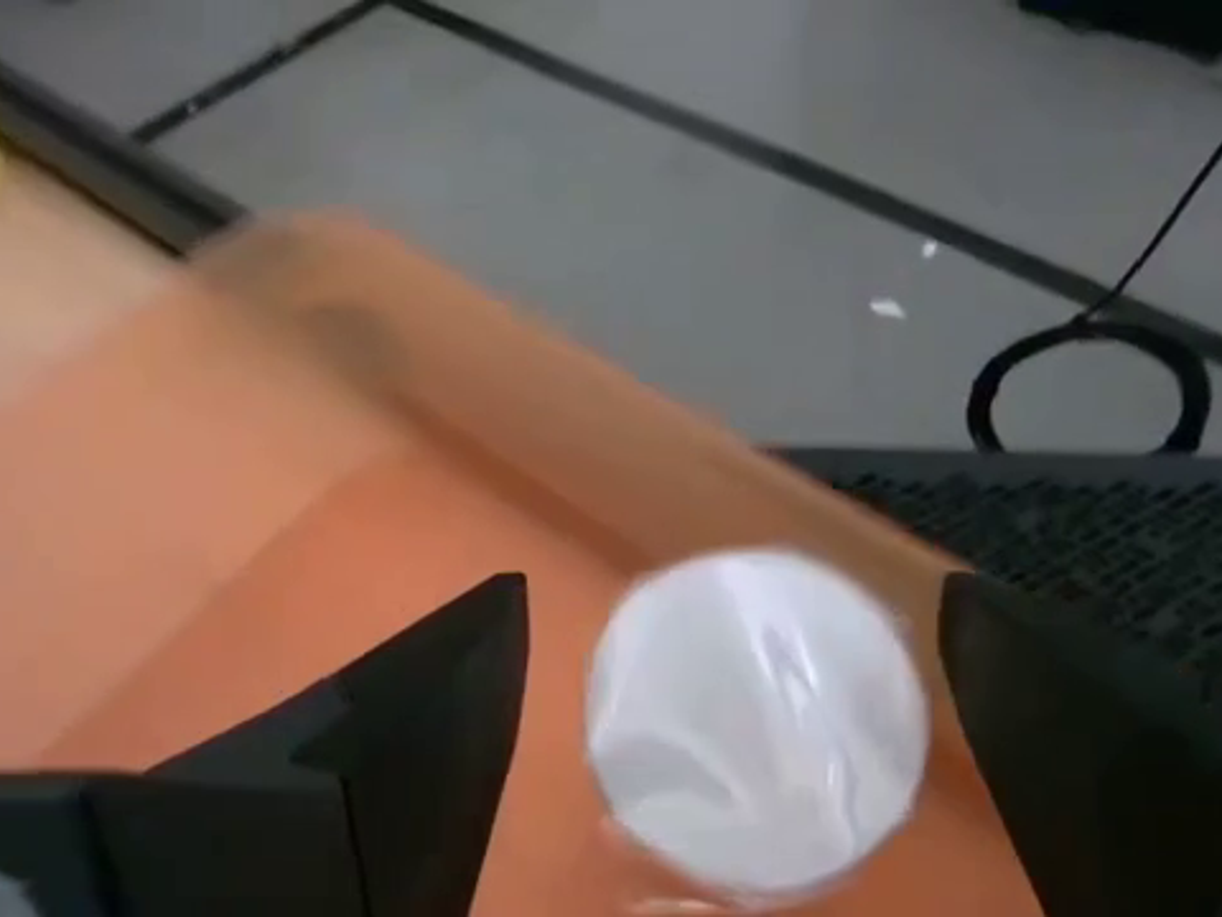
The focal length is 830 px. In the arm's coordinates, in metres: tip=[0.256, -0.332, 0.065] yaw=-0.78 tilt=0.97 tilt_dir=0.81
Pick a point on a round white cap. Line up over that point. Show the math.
Round white cap: pixel (757, 727)
Going straight down, the gripper lands at: (730, 614)
Offset right in the picture ≈ 0.003 m
Offset up in the picture ≈ -0.016 m
Picture right, in the arm's axes = (cos(yaw), sin(yaw)) = (cos(-0.78), sin(-0.78)) = (0.711, -0.703)
Picture up, in the arm's axes = (-sin(yaw), cos(yaw)) = (0.703, 0.711)
Move = offset right × picture right + offset up × picture up = 0.003 × (0.711, -0.703) + (-0.016) × (0.703, 0.711) = (-0.009, -0.013) m
Goal = tip + move = (0.256, -0.332) + (-0.009, -0.013) = (0.247, -0.345) m
Length of the move = √((-0.009)² + (-0.013)²) = 0.016 m
Lined up before the move (within 0.02 m)? 0.016 < 0.02, so yes
